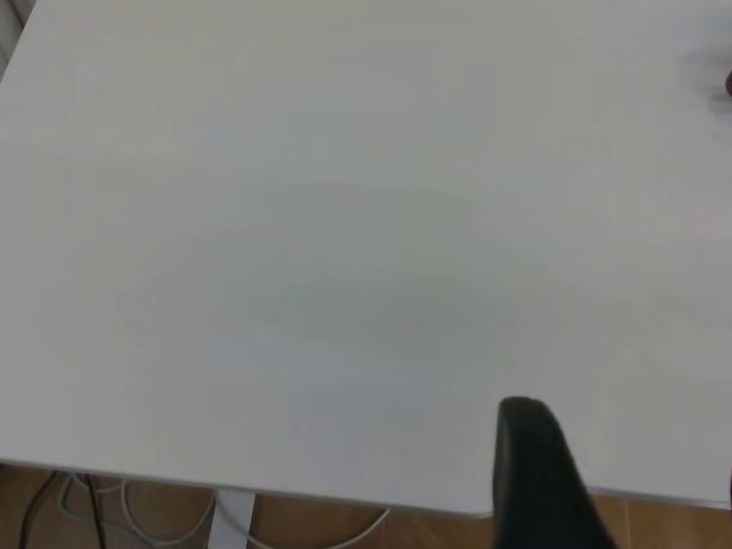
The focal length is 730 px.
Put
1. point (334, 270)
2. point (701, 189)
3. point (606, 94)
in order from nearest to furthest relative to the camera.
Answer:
point (334, 270) → point (701, 189) → point (606, 94)

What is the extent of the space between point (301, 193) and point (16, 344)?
222 mm

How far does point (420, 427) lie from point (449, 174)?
0.656 feet

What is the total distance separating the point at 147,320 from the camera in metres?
0.503

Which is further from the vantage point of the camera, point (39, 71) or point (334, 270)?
point (39, 71)

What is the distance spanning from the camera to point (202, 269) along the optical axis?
521 millimetres

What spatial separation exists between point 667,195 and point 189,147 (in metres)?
0.367

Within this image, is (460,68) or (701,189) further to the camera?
(460,68)

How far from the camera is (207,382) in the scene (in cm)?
48.4

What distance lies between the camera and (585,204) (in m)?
0.552

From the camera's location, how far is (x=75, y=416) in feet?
1.549

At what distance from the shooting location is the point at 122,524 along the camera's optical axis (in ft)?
3.901

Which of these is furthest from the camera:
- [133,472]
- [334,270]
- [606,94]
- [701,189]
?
[606,94]

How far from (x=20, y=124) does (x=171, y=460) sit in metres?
0.296

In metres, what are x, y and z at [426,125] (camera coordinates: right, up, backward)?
(0.048, 0.119, -0.581)

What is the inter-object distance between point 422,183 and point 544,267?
112 mm

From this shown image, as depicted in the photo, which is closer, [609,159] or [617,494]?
[617,494]

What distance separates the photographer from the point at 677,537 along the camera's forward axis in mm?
1151

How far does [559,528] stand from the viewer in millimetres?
86

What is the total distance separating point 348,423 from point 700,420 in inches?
9.10

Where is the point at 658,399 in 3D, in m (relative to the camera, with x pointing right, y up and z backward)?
(0.195, -0.084, -0.486)

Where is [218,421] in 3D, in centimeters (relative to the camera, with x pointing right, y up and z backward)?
(-9.6, -9.5, -47.3)

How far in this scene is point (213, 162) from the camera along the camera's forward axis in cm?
56.1
